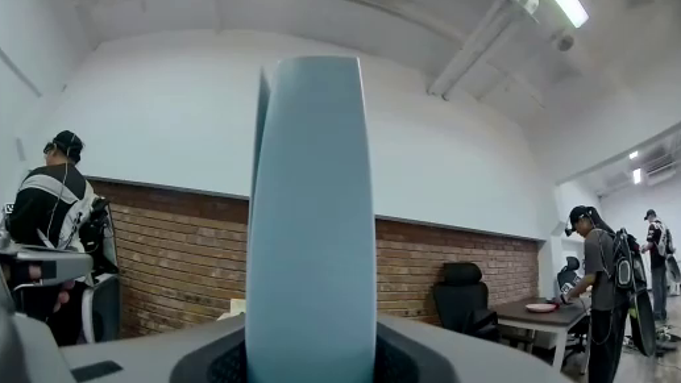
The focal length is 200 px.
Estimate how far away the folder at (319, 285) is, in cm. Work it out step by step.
Actual size ≈ 5.1 cm
Endpoints: (248, 285), (376, 285)
Size in the image = 376 − 248 = 128 px
Depth = focal length × actual size / size in the image = 200 × 5.1 / 128 = 8.0 cm
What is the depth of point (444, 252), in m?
1.395
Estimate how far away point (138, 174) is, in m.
0.977
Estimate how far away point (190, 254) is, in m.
1.075
